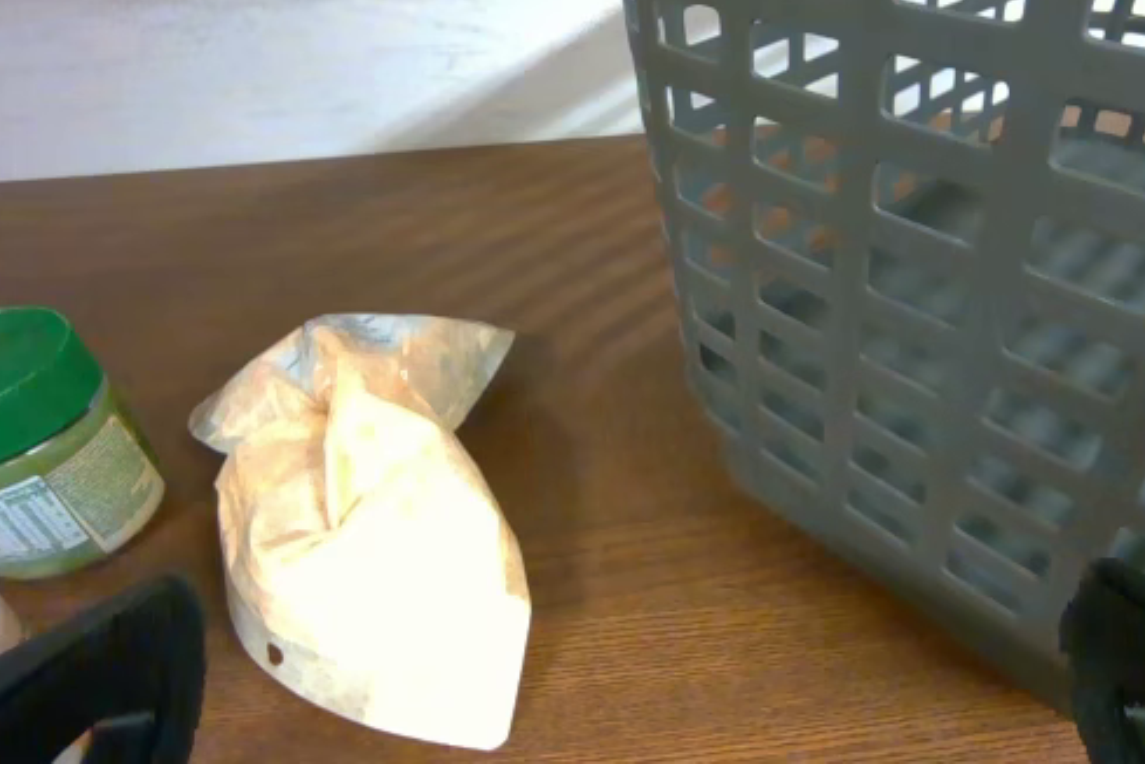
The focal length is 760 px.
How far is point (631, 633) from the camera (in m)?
0.266
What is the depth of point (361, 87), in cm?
56.7
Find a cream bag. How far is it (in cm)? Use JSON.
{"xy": [371, 533], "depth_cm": 23.7}
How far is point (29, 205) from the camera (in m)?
0.540
